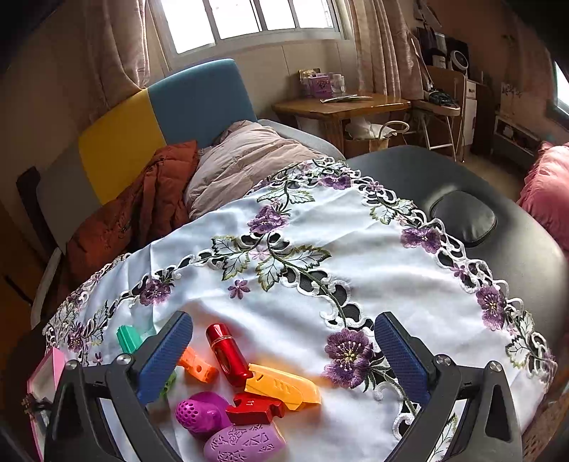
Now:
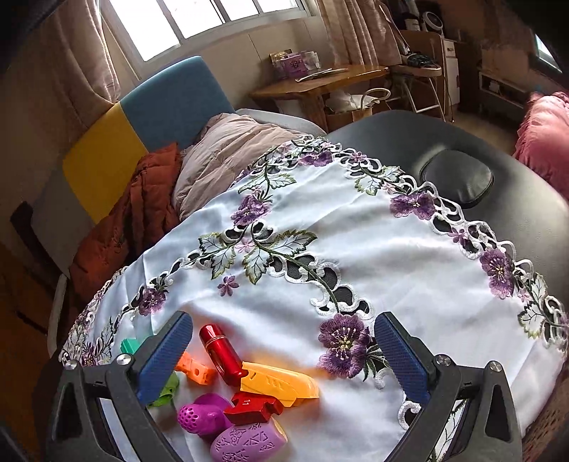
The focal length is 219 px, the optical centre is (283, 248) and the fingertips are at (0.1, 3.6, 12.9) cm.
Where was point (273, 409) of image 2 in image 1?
[277, 411]
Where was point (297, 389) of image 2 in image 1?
[303, 394]
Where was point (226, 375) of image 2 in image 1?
[231, 375]
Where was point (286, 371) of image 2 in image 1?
[293, 376]
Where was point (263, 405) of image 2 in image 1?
[268, 406]
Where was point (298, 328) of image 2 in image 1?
[306, 337]
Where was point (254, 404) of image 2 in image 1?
[258, 405]
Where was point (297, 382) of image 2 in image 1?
[304, 387]
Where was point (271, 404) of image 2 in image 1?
[276, 406]
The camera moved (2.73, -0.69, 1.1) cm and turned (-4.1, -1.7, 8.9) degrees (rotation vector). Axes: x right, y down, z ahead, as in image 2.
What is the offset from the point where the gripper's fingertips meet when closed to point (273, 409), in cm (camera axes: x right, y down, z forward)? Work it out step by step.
Same point in image 1: (277, 411)
Lens distortion: too large to triangulate
Depth ≈ 14.0 cm
Right of the camera ≈ -0.8 cm
Down from the camera ≈ 12.8 cm
From the fingertips = (right, down, depth) − fingertips = (-0.8, 12.8, 14.0) − (0.1, 3.6, 12.9) = (-0.9, 9.2, 1.1) cm
Is that point where the fingertips would close? no
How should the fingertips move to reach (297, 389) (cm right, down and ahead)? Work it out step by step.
Same point in image 1: (303, 394)
Lens distortion: too large to triangulate
Depth ≈ 14.3 cm
Right of the camera ≈ 1.1 cm
Down from the camera ≈ 10.9 cm
From the fingertips = (right, down, depth) − fingertips = (1.1, 10.9, 14.3) − (0.1, 3.6, 12.9) = (1.0, 7.3, 1.4) cm
Is that point where the fingertips would close? no
